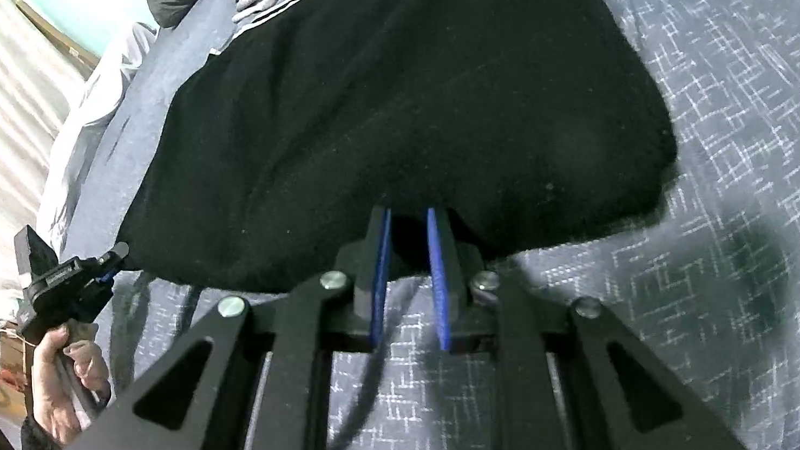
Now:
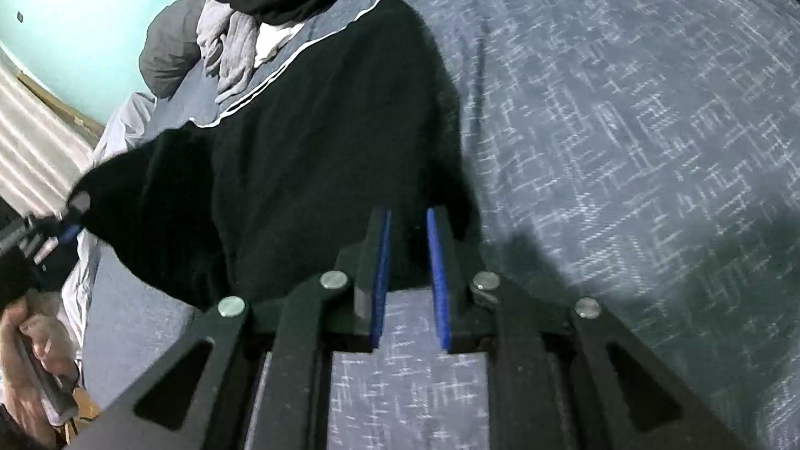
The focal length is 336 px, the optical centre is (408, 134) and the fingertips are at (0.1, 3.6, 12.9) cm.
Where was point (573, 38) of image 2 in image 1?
out of view
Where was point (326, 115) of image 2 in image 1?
[415, 14]
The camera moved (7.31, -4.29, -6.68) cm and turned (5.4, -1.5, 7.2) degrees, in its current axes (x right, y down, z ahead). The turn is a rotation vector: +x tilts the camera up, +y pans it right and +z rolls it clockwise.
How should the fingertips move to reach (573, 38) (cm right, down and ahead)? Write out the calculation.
In image 1: out of view, so can't triangulate
Estimated depth ≈ 19.3 cm
Right of the camera ≈ 10.7 cm
Down from the camera ≈ -6.3 cm
Offset = (right, down, depth) - fingertips = (10.7, -6.3, 19.3) - (0.1, 3.6, 12.9) = (10.6, -9.9, 6.4) cm
Between the fingers? no
